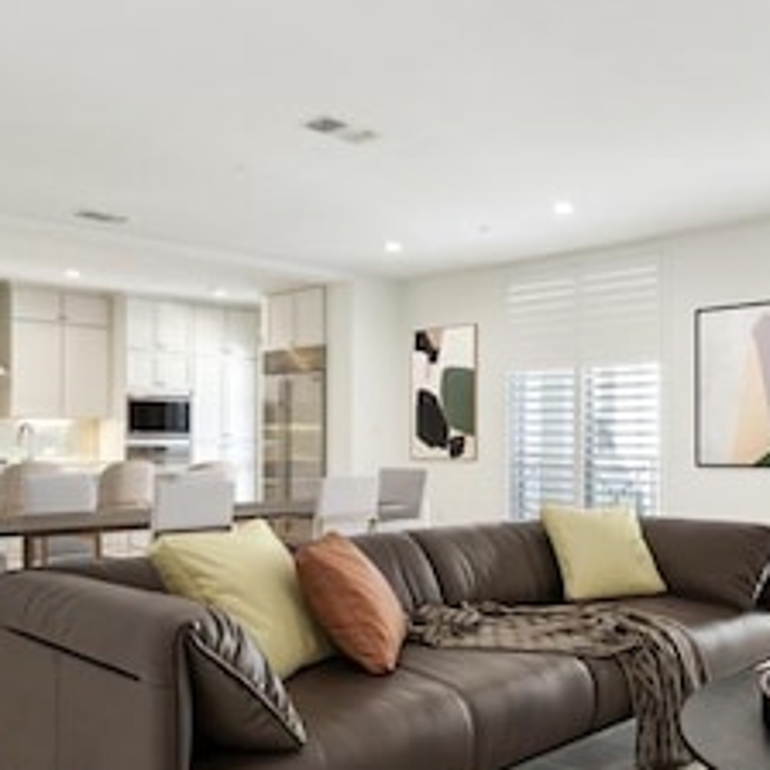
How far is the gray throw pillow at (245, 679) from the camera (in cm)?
197.4
